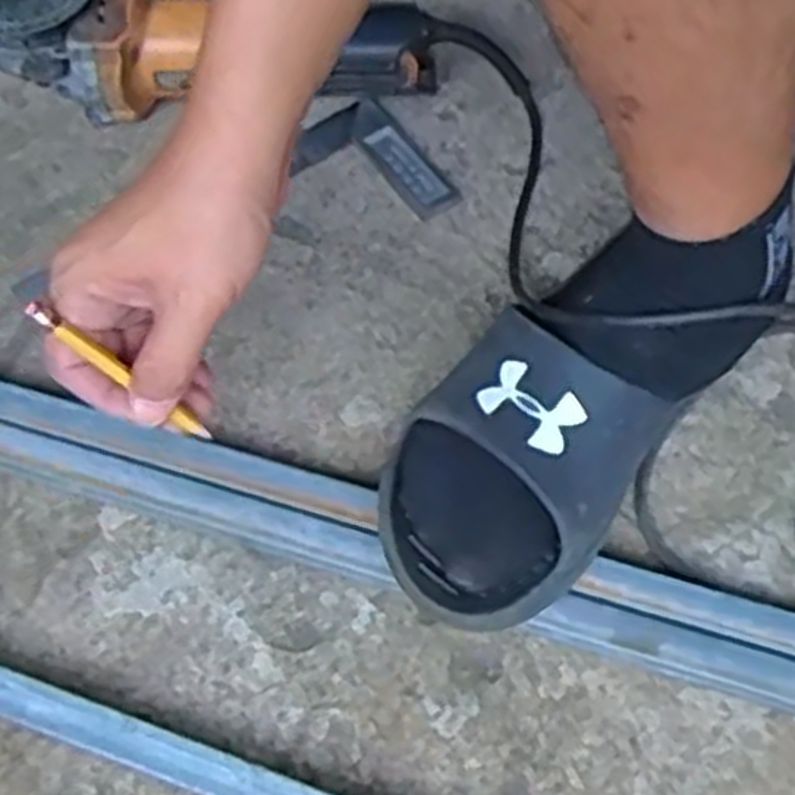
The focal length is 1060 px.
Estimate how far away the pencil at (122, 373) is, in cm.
45.3
